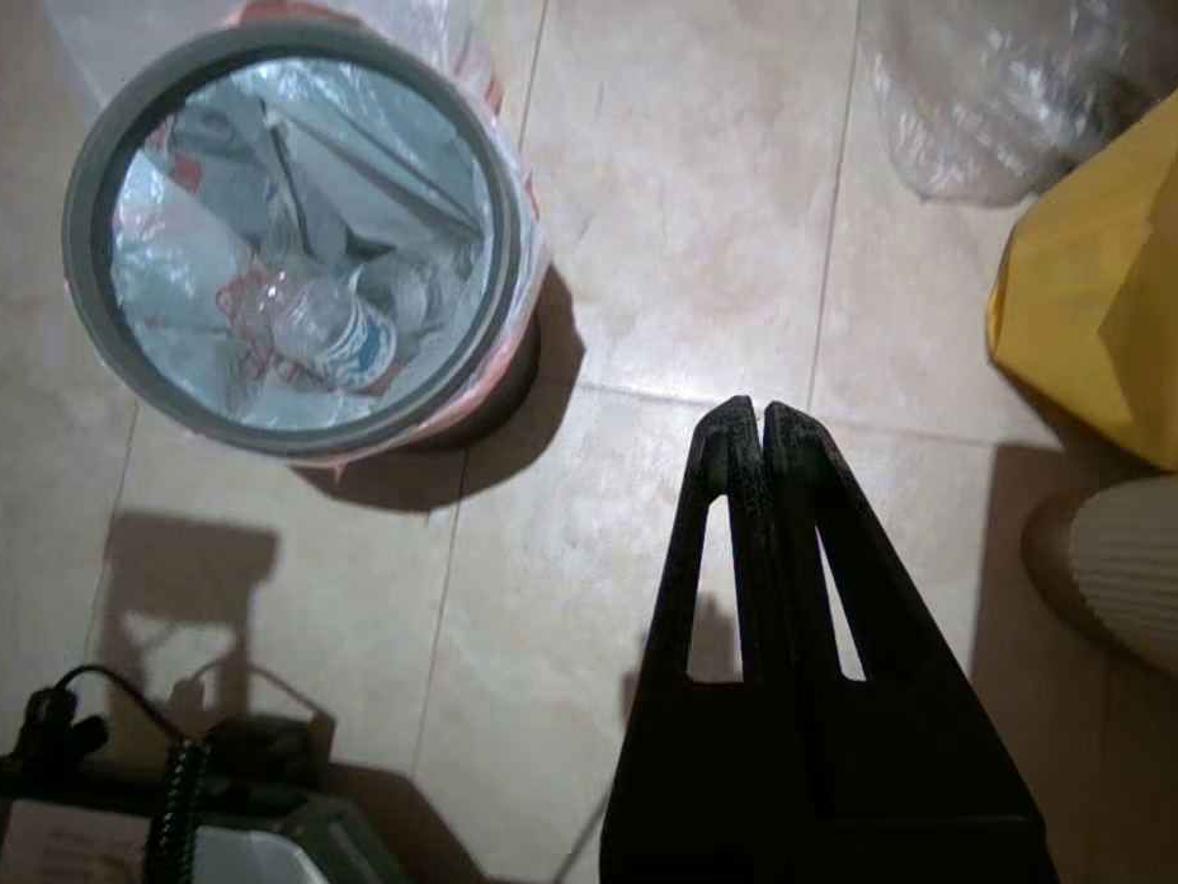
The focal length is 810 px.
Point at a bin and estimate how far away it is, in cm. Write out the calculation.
Pixel: (80, 286)
Opposite edges: (88, 133), (517, 348)
Span in the image = √((517 - 88)² + (348 - 133)²) = 480 px
Actual span ≈ 27.9 cm
Depth = focal length × actual span / span in the image = 810 × 27.9 / 480 = 47.1 cm
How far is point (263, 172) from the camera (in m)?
0.540
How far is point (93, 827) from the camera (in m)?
0.468
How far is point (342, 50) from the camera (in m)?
0.494
